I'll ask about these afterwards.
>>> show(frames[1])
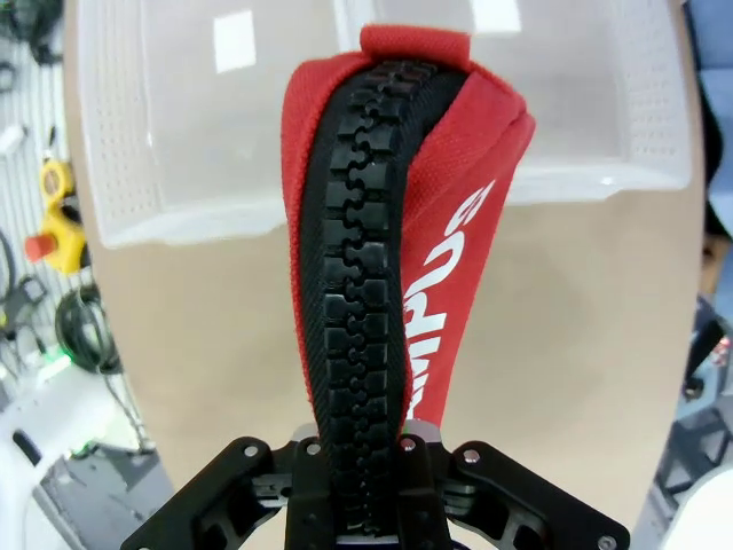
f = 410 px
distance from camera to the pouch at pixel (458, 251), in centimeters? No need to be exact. 12 cm
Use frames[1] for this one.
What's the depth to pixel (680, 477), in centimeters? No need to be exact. 125 cm
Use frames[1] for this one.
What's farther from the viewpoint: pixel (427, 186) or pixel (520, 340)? pixel (520, 340)
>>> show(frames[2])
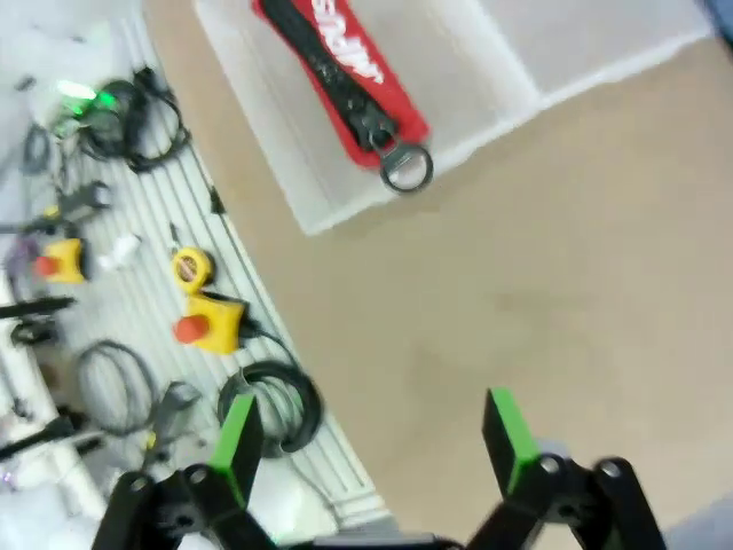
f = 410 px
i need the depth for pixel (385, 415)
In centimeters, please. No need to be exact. 42 cm
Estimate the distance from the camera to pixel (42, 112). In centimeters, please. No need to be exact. 54 cm
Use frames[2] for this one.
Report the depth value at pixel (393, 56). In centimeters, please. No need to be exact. 37 cm
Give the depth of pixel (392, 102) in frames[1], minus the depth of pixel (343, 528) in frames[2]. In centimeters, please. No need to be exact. -53 cm
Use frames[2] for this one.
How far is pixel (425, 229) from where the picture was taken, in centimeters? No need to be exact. 39 cm
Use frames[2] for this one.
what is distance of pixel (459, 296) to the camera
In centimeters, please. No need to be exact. 39 cm
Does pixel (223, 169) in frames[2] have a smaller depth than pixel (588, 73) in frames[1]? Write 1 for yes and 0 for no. 0
